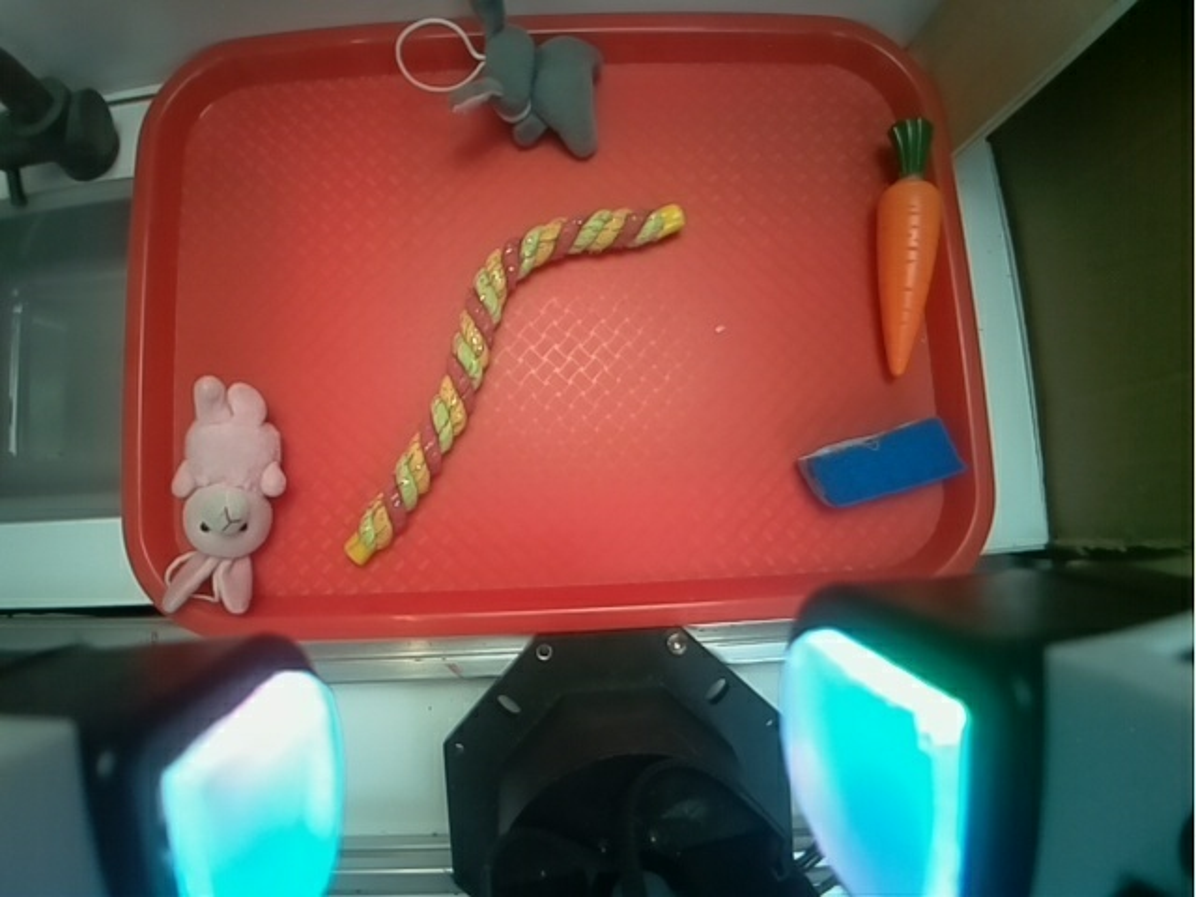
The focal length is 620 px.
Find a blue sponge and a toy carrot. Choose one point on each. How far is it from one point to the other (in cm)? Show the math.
Blue sponge: pixel (884, 462), depth: about 27.7 cm
Toy carrot: pixel (907, 262), depth: about 28.2 cm
Offset across the image: about 9.5 cm
Depth offset = 28.2 - 27.7 = 0.5 cm
Straight-line distance = sqrt(offset across the image^2 + depth offset^2) = sqrt(9.5^2 + 0.5^2) = 9.5 cm
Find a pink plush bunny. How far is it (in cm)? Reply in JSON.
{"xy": [225, 492], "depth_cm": 26.8}
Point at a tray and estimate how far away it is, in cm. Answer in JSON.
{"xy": [748, 374], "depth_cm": 29.7}
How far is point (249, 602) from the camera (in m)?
0.283
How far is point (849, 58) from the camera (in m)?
0.306
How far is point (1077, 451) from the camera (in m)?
0.280
